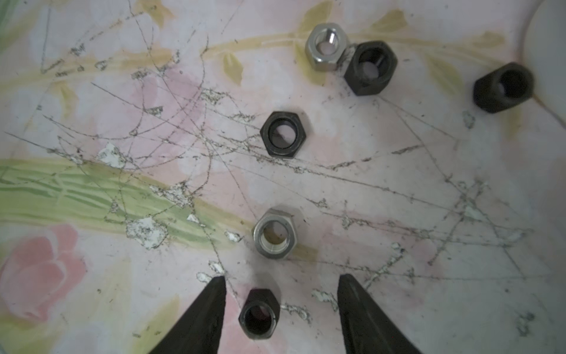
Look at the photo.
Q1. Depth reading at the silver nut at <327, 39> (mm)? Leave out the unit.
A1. 119

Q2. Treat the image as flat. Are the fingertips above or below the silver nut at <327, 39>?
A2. below

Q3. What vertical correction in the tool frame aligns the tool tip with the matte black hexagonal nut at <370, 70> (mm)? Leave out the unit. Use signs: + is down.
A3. -87

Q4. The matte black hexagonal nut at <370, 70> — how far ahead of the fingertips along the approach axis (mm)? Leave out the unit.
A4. 70

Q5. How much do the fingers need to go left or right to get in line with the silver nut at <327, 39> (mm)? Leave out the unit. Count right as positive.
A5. +27

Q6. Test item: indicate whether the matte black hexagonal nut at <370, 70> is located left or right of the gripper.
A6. right

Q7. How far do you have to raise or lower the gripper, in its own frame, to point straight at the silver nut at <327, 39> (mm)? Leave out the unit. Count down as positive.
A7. -102

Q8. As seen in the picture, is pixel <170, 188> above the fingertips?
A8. yes

